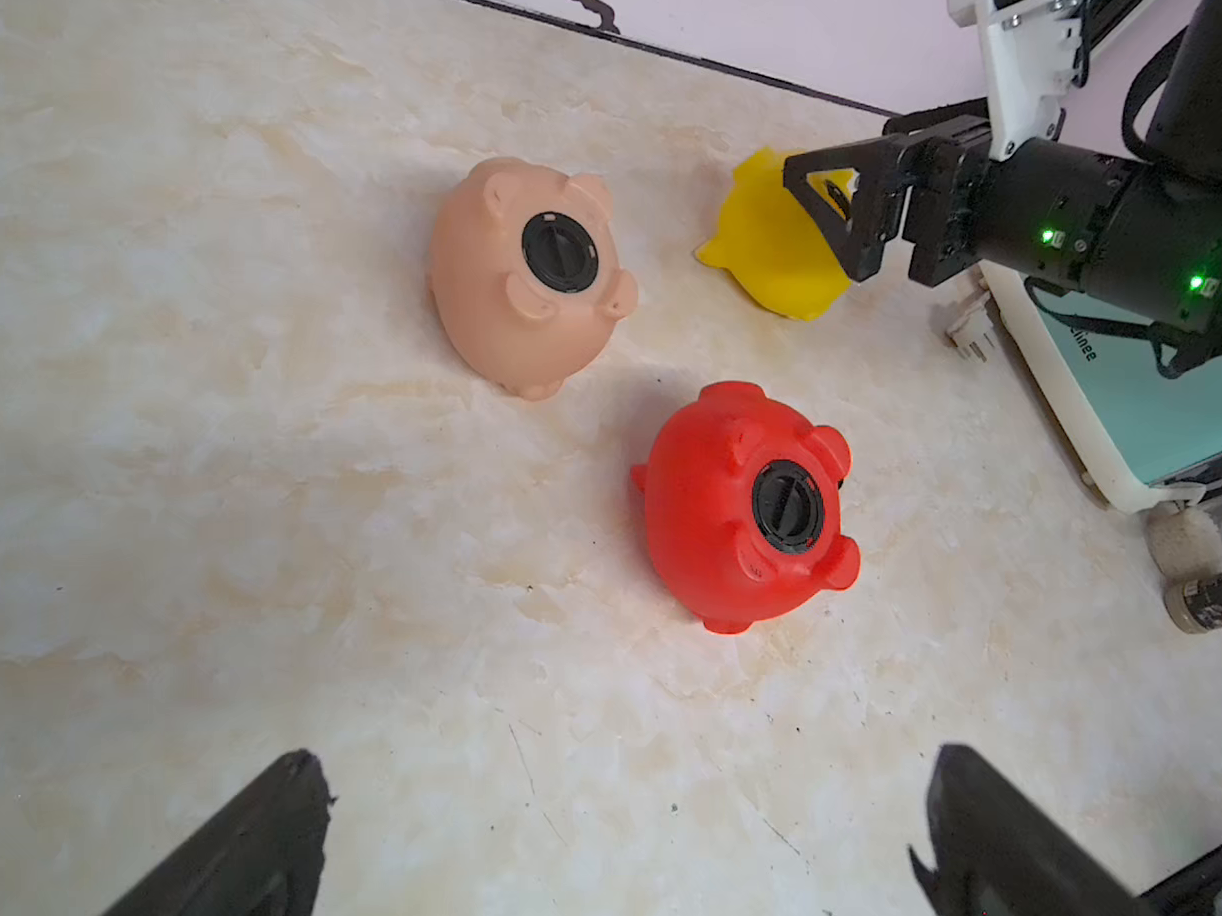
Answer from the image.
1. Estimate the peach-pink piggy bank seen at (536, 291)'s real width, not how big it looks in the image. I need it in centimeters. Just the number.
9.9
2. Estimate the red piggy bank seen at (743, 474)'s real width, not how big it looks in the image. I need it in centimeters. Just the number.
11.3
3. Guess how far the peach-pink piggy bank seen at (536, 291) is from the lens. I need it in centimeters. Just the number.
33.0
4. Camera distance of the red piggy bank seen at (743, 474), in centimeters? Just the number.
32.1
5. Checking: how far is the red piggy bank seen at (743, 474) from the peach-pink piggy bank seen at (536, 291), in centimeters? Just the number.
13.0
